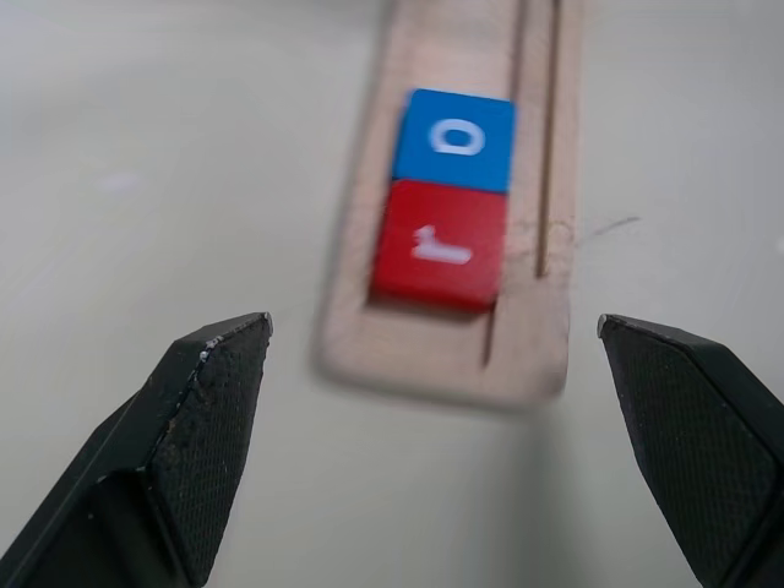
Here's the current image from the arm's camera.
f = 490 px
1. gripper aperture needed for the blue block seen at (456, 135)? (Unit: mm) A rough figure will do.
29
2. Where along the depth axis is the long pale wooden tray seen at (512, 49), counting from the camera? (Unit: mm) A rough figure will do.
146
